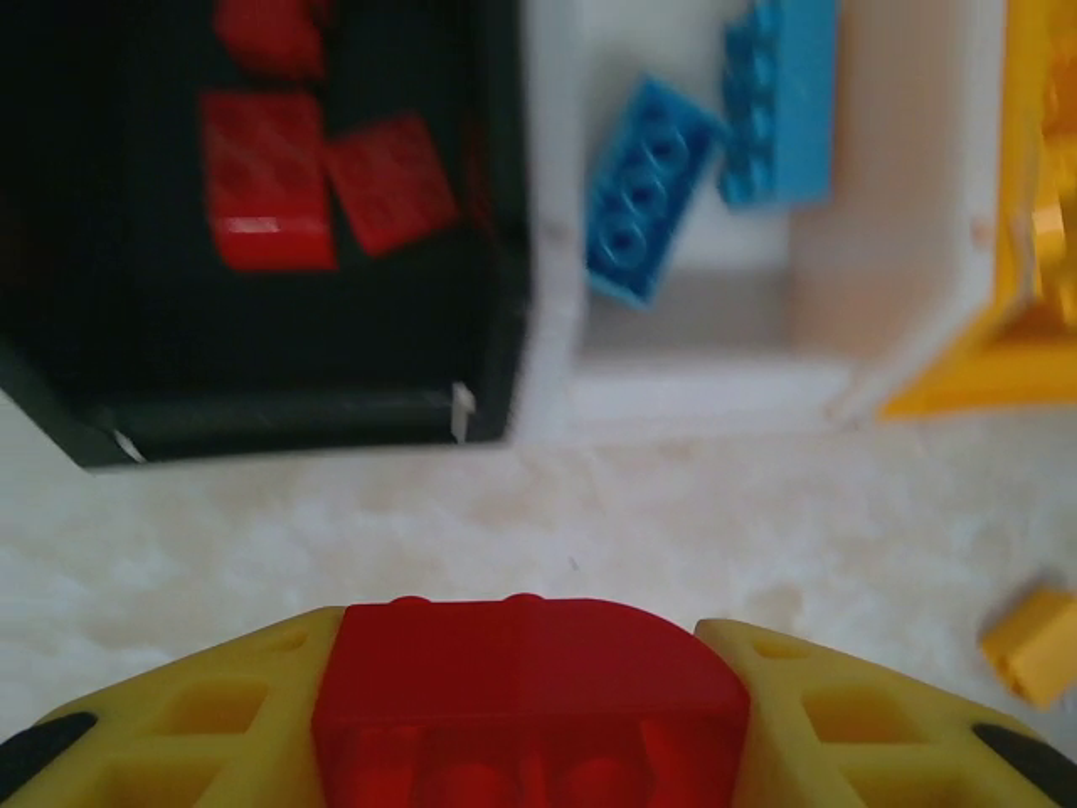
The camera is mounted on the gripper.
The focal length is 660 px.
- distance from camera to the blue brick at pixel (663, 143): 21 cm.
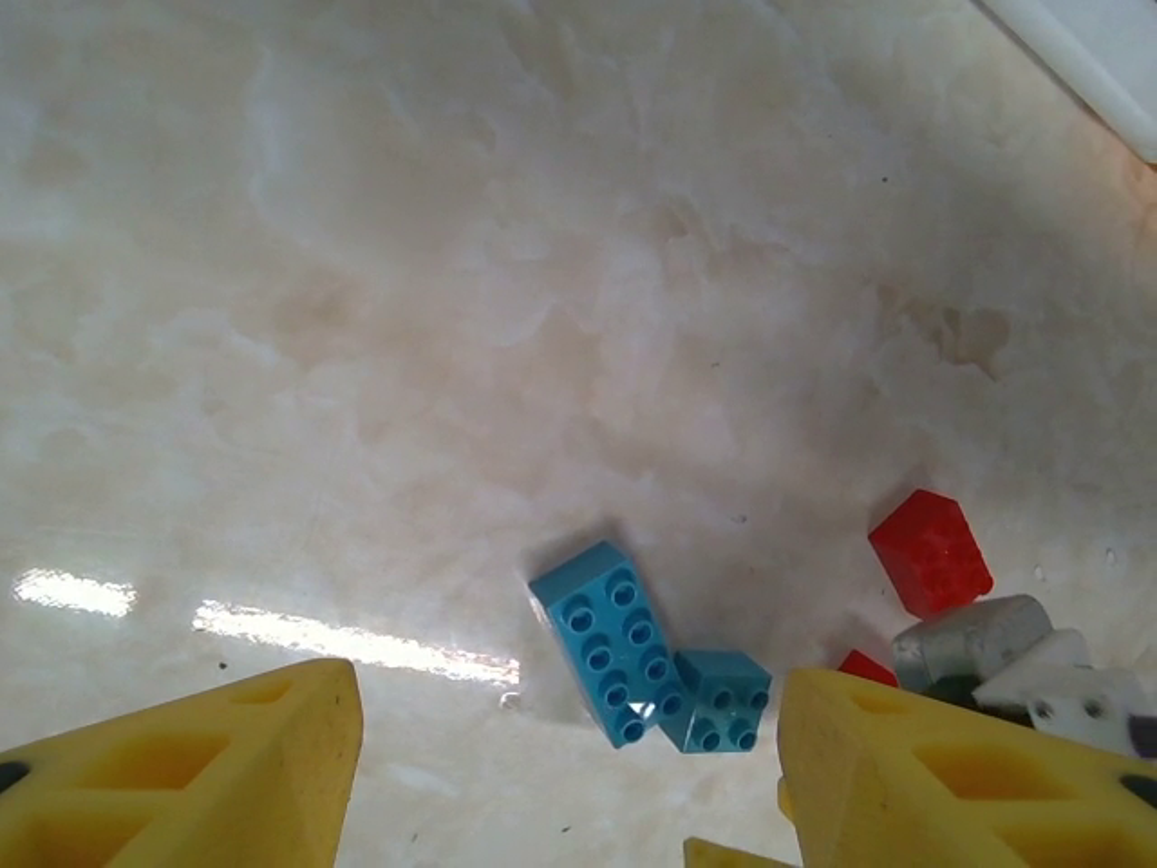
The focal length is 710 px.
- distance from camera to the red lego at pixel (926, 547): 28 cm.
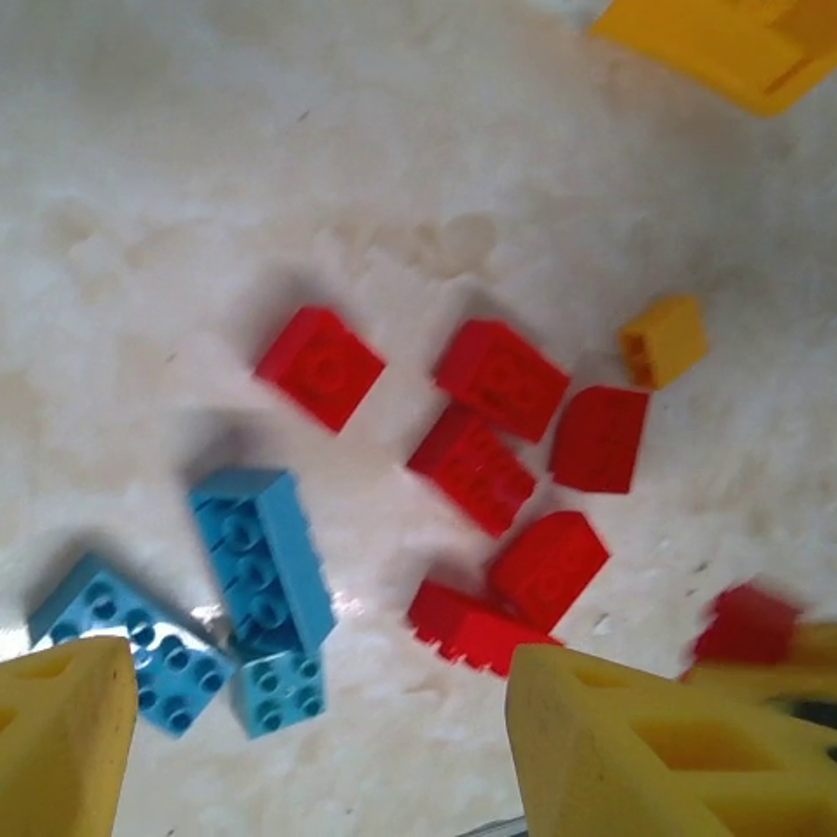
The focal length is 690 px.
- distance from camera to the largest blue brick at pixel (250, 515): 22 cm.
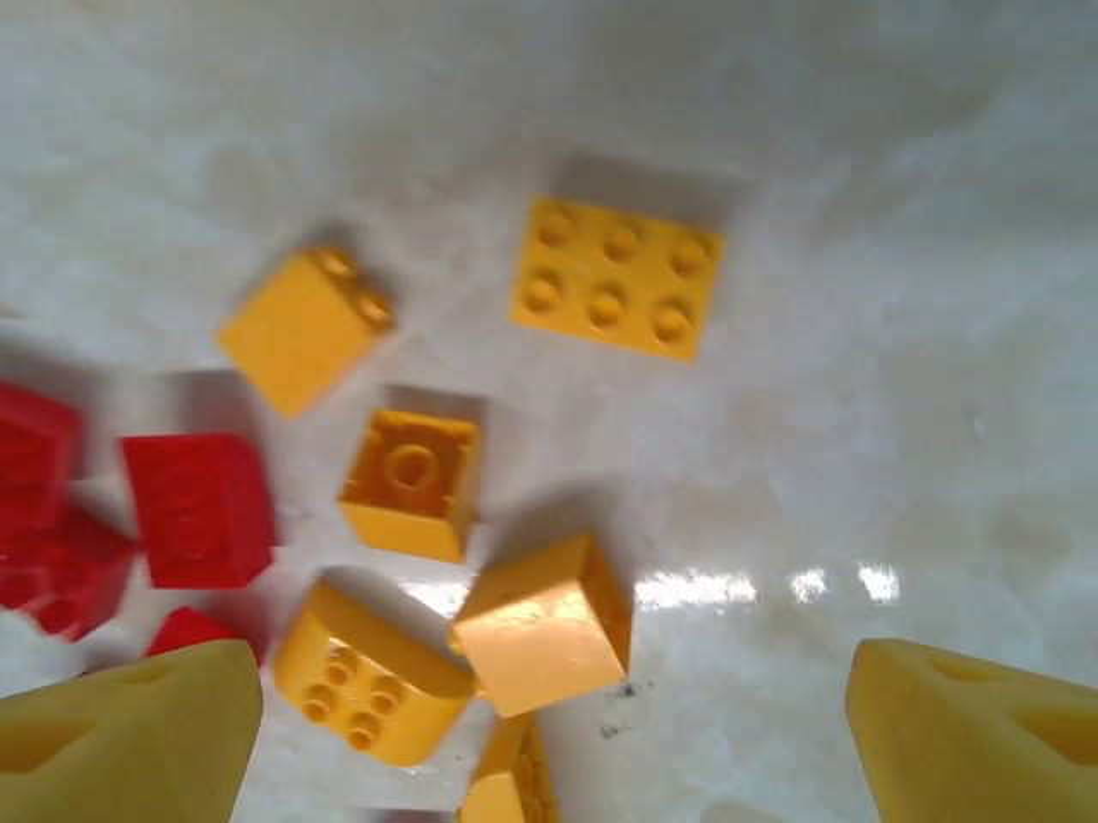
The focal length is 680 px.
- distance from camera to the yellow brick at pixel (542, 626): 17 cm.
